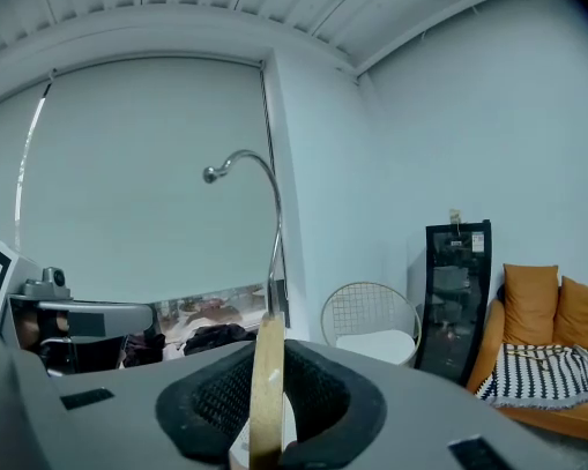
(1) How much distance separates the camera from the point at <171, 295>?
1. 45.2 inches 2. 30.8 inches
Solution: 2.
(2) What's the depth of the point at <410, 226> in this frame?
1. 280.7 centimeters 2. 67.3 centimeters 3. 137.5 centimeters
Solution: 3.
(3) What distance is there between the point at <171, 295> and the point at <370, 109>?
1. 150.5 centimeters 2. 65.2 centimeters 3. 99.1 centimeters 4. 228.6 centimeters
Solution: 4.
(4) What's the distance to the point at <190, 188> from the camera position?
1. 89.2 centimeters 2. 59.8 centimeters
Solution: 1.
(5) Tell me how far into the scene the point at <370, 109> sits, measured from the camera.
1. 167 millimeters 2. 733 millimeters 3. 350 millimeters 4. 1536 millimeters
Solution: 4.
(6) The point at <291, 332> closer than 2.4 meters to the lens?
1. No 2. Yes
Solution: 2.
